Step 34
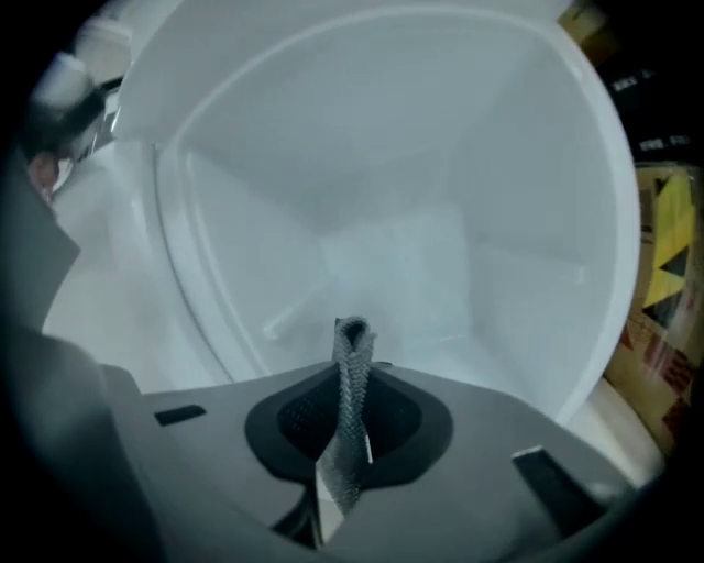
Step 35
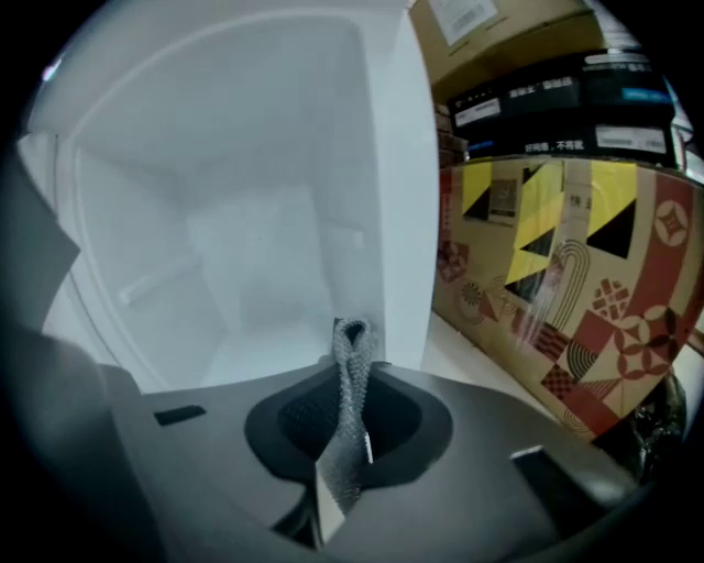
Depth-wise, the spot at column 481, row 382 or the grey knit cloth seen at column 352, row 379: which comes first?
grey knit cloth seen at column 352, row 379
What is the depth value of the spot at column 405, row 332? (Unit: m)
0.12
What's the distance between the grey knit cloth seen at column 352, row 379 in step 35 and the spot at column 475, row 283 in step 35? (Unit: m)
0.25
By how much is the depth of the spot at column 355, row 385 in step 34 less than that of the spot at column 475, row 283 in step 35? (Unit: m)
0.15
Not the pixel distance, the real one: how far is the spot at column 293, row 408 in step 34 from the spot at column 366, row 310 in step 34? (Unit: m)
0.18
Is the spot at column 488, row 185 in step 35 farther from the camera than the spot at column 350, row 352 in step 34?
Yes.
